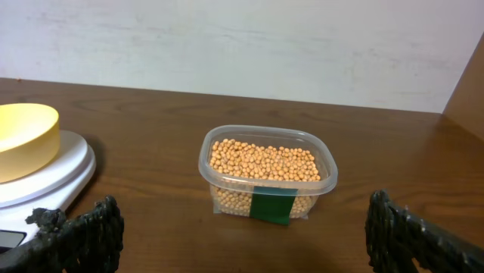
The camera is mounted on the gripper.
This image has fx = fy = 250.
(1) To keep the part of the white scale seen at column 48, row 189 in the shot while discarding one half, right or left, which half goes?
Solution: right
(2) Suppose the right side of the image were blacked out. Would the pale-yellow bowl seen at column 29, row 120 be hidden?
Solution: no
